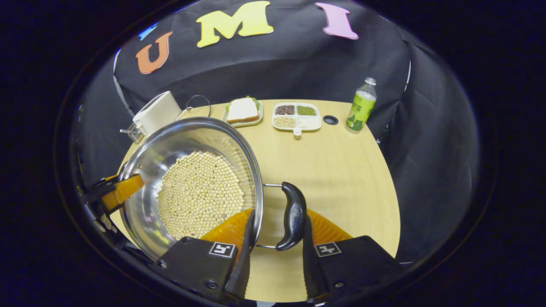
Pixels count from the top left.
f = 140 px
> Depth check: which is nearer the camera, point column 240, row 168 or point column 253, row 236?
Point column 253, row 236.
> Which is further off, point column 196, row 215 or point column 354, row 125?
Point column 354, row 125.
> From the camera, how far is point column 367, row 151?
Approximately 34.5 cm.
> What's the depth to point column 230, row 198?
Approximately 19.7 cm.
